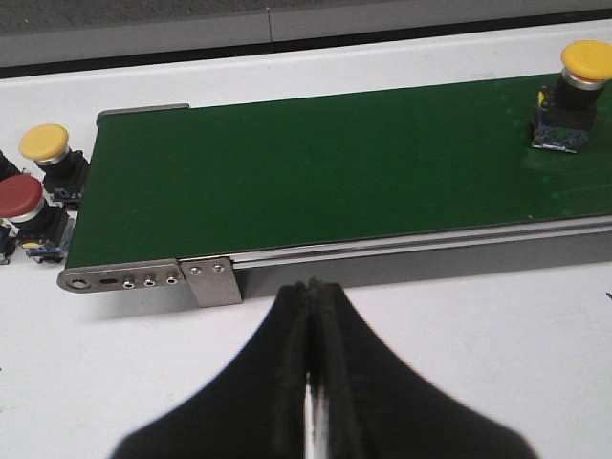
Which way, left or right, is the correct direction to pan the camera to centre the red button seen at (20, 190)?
left
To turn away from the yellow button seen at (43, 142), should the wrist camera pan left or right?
right
